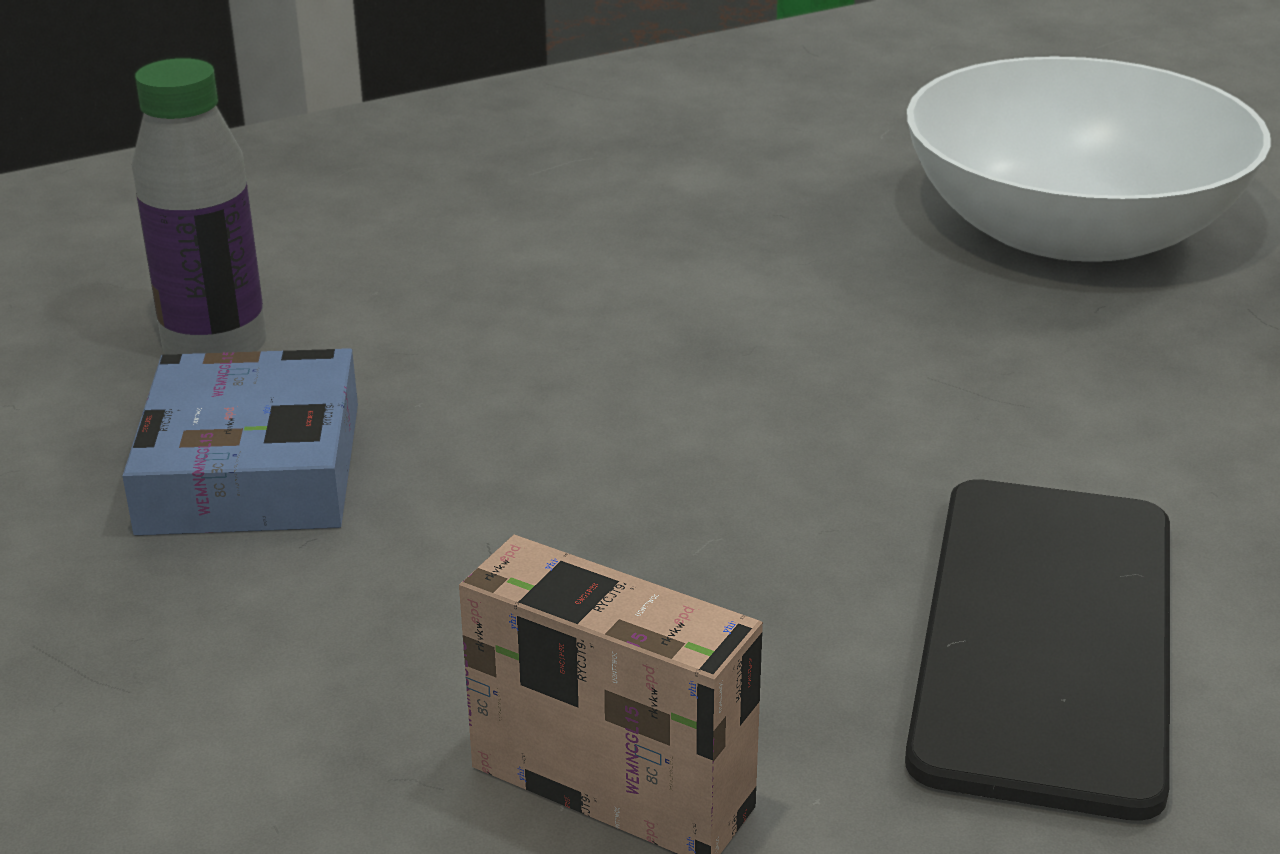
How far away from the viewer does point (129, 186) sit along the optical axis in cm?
91.2

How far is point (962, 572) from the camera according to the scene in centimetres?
62.7

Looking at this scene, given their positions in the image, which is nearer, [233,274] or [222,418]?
[222,418]

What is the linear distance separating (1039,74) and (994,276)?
13.9 cm

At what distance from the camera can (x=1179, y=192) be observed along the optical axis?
30.56 inches

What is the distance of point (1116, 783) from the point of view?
540 mm

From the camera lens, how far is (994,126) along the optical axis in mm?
904

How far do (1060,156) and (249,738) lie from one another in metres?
0.523

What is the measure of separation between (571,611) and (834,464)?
214 millimetres

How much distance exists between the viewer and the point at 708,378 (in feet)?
2.469

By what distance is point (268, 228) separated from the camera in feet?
2.859

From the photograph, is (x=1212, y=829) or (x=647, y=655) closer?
(x=647, y=655)

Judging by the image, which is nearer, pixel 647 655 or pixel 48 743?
pixel 647 655

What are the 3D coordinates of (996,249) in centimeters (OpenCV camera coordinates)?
(16.5, -8.2, 84.9)

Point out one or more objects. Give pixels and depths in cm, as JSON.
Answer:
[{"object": "phone", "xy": [1048, 652], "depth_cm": 59.1}, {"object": "bowl", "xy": [1085, 152], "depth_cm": 90.5}]

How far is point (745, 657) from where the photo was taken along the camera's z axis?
50.2 cm

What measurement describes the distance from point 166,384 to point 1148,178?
47.7 centimetres

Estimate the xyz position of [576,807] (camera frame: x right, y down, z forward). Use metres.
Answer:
(-0.019, 0.112, 0.542)
